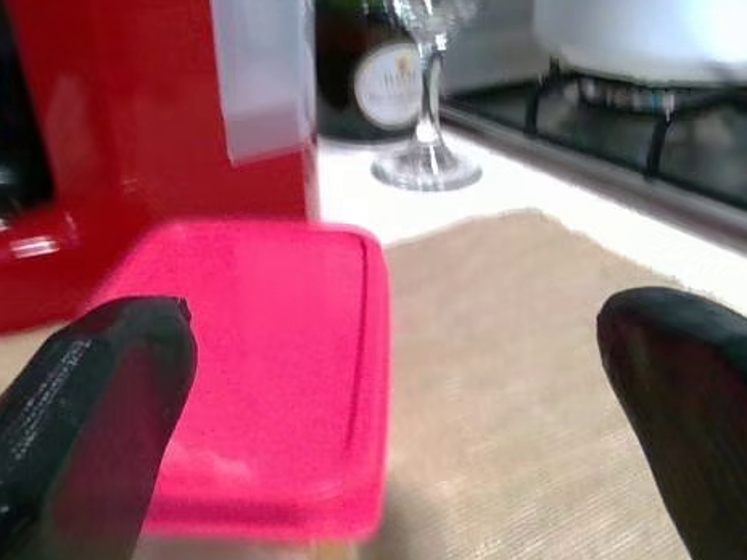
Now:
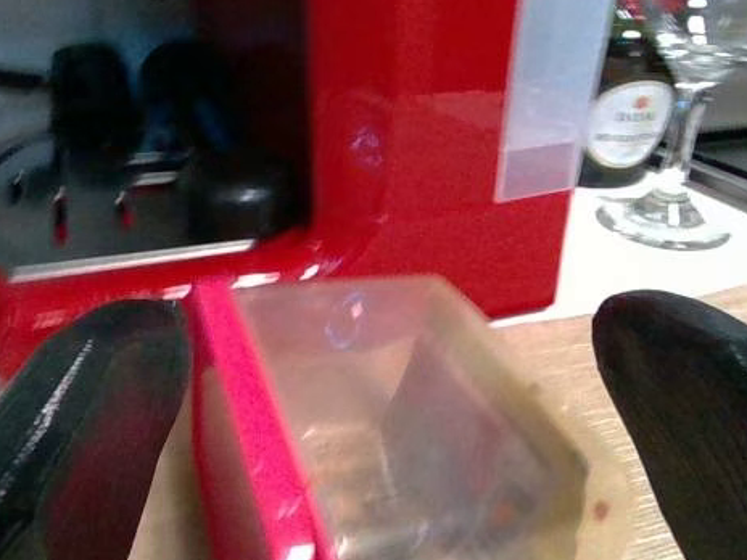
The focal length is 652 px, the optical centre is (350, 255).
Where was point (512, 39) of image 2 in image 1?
[211, 19]
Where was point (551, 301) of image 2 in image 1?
hidden
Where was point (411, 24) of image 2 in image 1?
[107, 12]
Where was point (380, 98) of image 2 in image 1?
[93, 80]
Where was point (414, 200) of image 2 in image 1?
[147, 168]
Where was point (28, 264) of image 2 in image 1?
out of view
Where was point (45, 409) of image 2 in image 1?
on the gripper
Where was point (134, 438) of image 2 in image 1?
on the gripper
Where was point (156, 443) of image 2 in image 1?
on the gripper
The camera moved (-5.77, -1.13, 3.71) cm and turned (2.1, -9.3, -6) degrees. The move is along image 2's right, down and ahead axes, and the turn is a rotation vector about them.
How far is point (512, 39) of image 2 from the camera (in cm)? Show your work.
Match in image 1: (211, 19)
Lens distortion: small
Without the rotation = (211, 19) rotated by (-2.1, 9.3, 6) degrees = (343, 42)
Parallax in x = 343 - 512 = -169 px
Pixels from centre = 343 - 350 = -7 px
Depth = (focal length × move right - pixels from centre × move ahead) / parallax = (652 × (-5.77) - (-7) × 3.71) / (-169) = (-3762.04 - (-25.97)) / (-169) = -3736.07 / (-169) = 22.1 cm
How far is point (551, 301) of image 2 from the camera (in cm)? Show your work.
Match in image 1: hidden, so can't triangulate
Depth ≈ 28.3 cm
